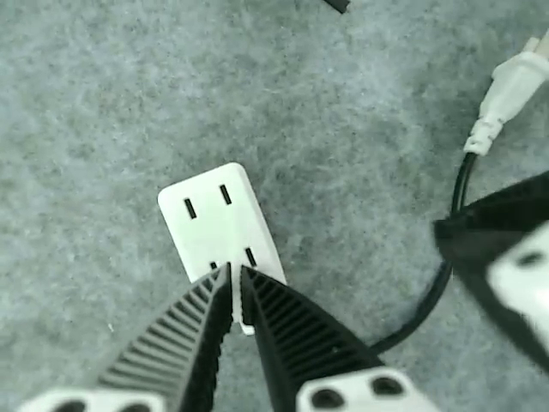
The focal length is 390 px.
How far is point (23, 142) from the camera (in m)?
0.113
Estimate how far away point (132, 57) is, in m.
0.111
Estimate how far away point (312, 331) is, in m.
0.092
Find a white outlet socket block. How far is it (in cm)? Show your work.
Location: (202, 236)
Edges: (185, 270), (271, 236)
Size in pixels = √((271 − 185)² + (270 − 236)²) = 92 px
Physical size ≈ 3.0 cm
Depth = focal length × physical size ÷ size in pixels = 390 × 3.0 ÷ 92 = 12.7 cm
